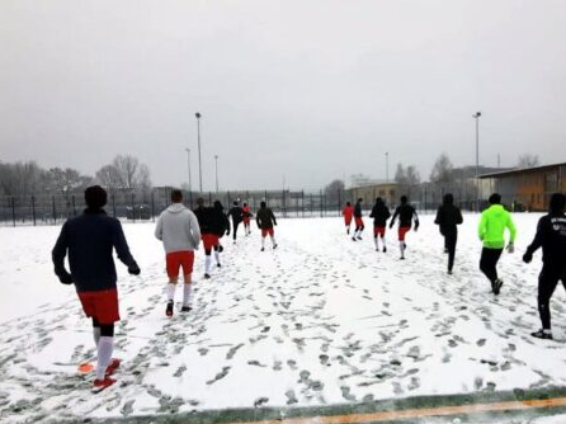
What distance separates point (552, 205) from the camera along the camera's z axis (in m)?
4.98

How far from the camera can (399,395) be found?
3.50 metres

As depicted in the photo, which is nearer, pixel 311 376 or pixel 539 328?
pixel 311 376

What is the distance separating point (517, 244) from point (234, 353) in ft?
42.4

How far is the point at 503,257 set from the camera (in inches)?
417

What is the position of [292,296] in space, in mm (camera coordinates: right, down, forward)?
(203, 1644, 7295)

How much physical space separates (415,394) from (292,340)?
188cm

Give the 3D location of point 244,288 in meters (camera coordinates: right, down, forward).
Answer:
(-0.80, 1.64, 8.07)

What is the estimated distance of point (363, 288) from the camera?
7619 mm

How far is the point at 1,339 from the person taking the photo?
561 centimetres

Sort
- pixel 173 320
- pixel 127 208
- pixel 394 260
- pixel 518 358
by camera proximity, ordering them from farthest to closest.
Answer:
pixel 127 208, pixel 394 260, pixel 173 320, pixel 518 358

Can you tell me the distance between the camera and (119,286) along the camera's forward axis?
8553 mm

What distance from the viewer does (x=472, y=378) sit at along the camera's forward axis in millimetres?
3749

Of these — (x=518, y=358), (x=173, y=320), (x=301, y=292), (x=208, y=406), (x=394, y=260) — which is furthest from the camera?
(x=394, y=260)

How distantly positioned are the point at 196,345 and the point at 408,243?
38.4ft

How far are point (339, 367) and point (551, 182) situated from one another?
5009 centimetres

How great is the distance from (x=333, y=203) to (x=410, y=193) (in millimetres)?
12023

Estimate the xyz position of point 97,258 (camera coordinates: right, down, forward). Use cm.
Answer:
(-187, 48, 397)

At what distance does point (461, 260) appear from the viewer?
1049 centimetres

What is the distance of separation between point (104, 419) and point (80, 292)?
4.16 ft

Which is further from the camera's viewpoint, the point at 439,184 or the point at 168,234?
the point at 439,184

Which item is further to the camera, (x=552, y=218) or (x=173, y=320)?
(x=173, y=320)

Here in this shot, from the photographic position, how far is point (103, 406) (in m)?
3.63
